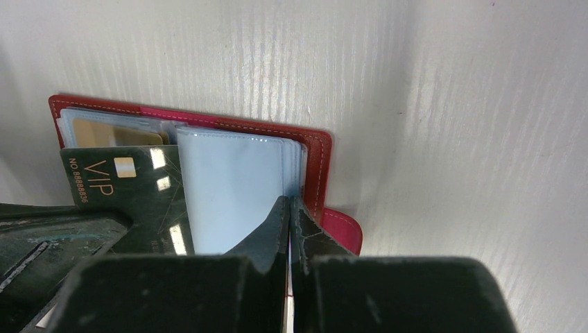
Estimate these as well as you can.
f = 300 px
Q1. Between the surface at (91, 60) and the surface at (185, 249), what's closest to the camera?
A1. The surface at (91, 60)

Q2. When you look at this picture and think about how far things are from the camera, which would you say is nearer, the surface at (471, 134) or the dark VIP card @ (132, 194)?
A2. The surface at (471, 134)

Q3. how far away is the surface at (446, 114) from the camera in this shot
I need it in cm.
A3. 12.3 cm

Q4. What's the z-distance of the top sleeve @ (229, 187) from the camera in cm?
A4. 15.5 cm

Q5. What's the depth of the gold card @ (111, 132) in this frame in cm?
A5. 15.5 cm

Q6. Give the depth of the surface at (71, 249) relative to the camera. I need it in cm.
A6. 15.3 cm

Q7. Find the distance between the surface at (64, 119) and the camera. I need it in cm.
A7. 16.0 cm

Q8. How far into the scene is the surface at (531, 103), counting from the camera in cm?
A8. 11.4 cm

